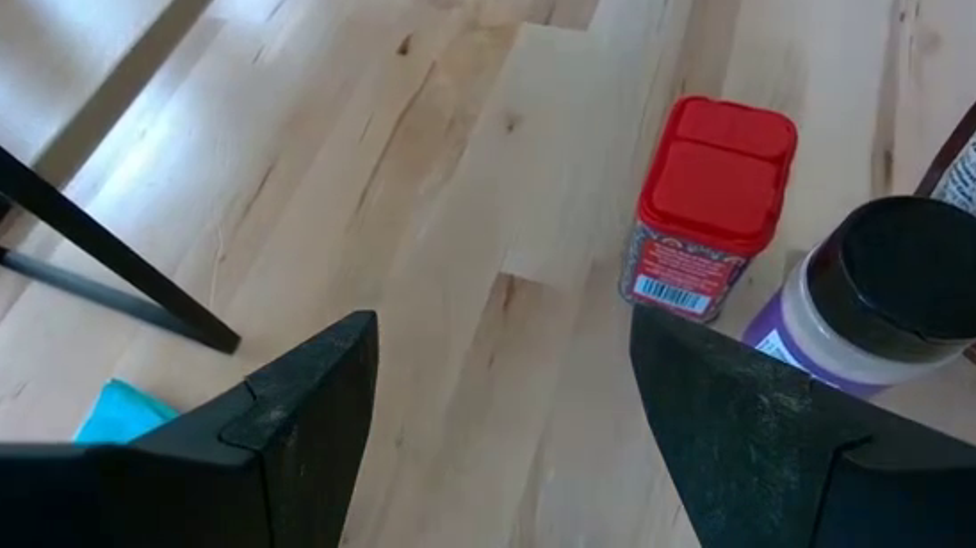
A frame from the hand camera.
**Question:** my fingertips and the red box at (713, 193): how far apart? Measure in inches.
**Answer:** 5.3 in

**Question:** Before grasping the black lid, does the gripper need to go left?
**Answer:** nope

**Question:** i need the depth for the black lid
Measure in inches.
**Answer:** 6.2 in

